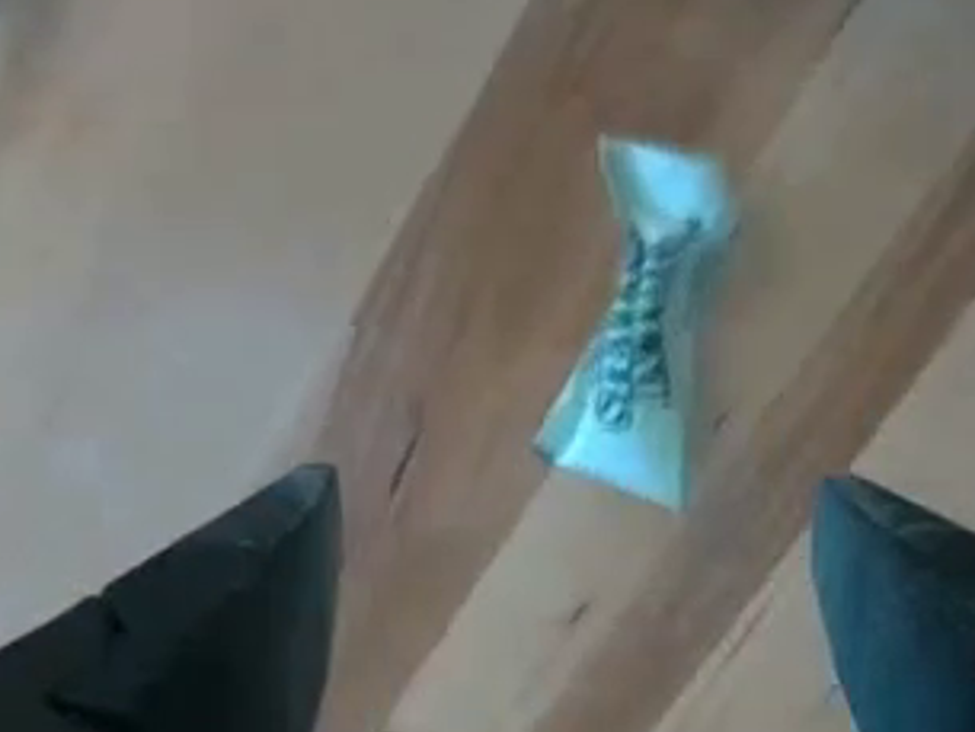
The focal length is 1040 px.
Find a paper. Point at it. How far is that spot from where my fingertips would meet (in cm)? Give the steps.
Where the fingertips would meet: pixel (595, 530), depth ≈ 11.0 cm
Paper: pixel (615, 429), depth ≈ 17.6 cm
Forward = object depth − fingertip depth = 17.6 − 11.0 = 6.6 cm
Right of the fingertips ≈ 1.0 cm
Down from the fingertips ≈ -0.5 cm
Distance = √(forward² + right² + down²) = √(6.6² + 1.0² + (-0.5)²) = 6.7 cm
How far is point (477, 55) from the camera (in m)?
0.17
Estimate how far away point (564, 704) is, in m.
0.20
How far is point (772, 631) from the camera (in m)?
0.19
